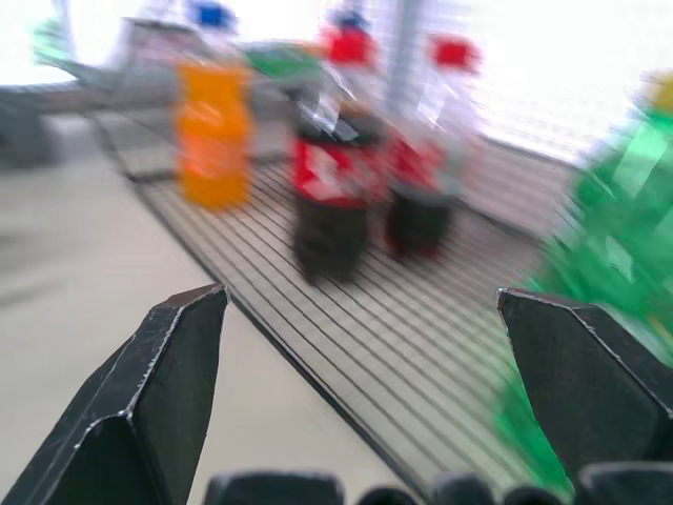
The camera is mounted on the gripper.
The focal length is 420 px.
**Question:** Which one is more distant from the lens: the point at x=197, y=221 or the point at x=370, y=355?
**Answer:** The point at x=197, y=221.

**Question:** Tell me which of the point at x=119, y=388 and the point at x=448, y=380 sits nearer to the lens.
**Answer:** The point at x=119, y=388.

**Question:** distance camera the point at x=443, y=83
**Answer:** 28.2 centimetres.

